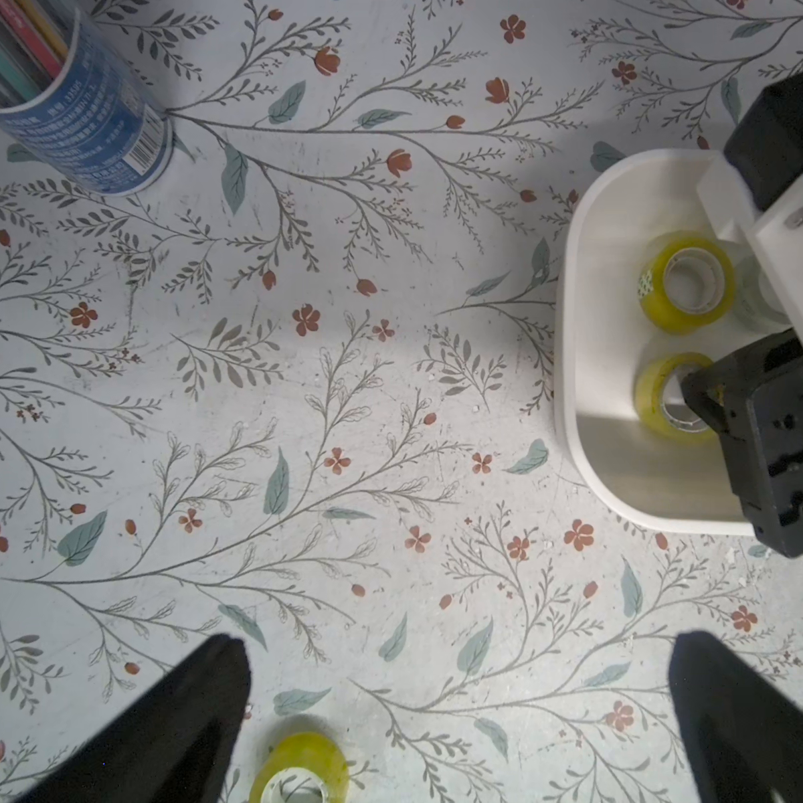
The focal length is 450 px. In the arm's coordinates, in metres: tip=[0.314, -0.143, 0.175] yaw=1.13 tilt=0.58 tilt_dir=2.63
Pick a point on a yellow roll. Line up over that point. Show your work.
Yellow roll: pixel (692, 269)
Where the gripper would land: (442, 528)
Offset right in the image ≈ 0.145 m
Offset up in the image ≈ 0.137 m
Image right, in the arm's axes = (cos(yaw), sin(yaw)) = (cos(1.13), sin(1.13)) = (0.427, 0.904)
Image up, in the arm's axes = (-sin(yaw), cos(yaw)) = (-0.904, 0.427)
Move = offset right × image right + offset up × image up = 0.145 × (0.427, 0.904) + 0.137 × (-0.904, 0.427) = (-0.062, 0.190) m
New position = tip + move = (0.314, -0.143) + (-0.062, 0.190) = (0.252, 0.047) m
Length of the move = √((-0.062)² + 0.190²) = 0.200 m
Lined up before moving (within 0.02 m)? 0.200 ≥ 0.02, so no
